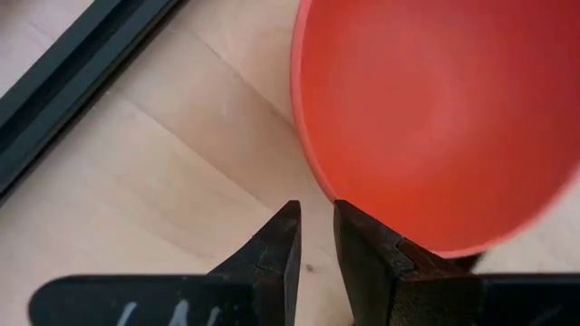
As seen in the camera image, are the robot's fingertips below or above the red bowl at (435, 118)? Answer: below
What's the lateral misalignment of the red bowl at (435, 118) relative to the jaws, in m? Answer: right 0.070 m
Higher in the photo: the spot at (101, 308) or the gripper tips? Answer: the gripper tips
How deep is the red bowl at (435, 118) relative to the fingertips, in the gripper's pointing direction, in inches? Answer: 2.6 in
